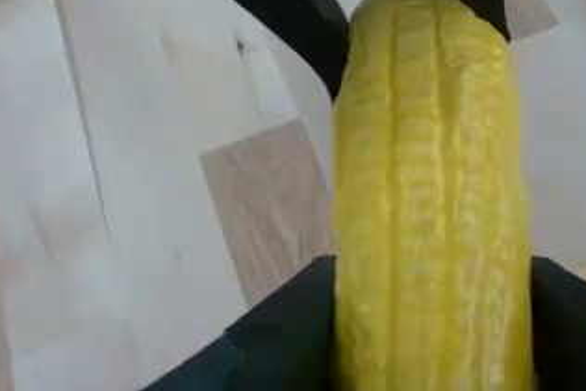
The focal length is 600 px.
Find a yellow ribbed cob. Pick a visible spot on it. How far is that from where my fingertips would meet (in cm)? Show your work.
Where the fingertips would meet: pixel (432, 289), depth ≈ 11.0 cm
Yellow ribbed cob: pixel (431, 197), depth ≈ 9.1 cm
Ahead = object depth - fingertip depth = 9.1 - 11.0 = -1.9 cm
Right of the fingertips ≈ -0.2 cm
Down from the fingertips ≈ -1.7 cm
Distance = √(ahead² + right² + down²) = √((-1.9)² + (-0.2)² + (-1.7)²) = 2.6 cm
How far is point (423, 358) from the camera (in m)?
0.081
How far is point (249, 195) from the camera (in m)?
0.247
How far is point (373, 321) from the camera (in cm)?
8.5
